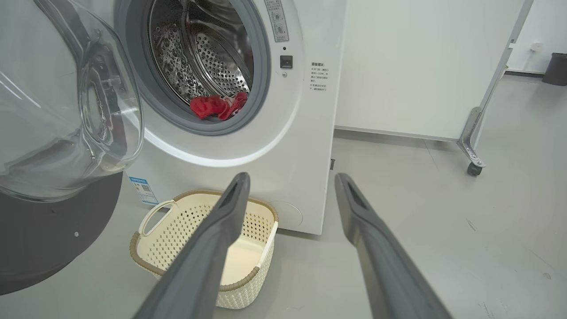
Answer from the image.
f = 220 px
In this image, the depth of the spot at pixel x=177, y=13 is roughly 26.4 in.
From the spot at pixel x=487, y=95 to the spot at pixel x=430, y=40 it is 13.2 in.
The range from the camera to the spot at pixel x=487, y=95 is 33.6 in.
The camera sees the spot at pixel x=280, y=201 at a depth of 22.7 in.
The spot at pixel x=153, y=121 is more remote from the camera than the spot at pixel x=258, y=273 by 4.2 in.
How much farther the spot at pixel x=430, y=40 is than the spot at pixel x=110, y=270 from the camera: 9.6 in.
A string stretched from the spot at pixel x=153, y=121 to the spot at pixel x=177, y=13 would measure 16.0 in.
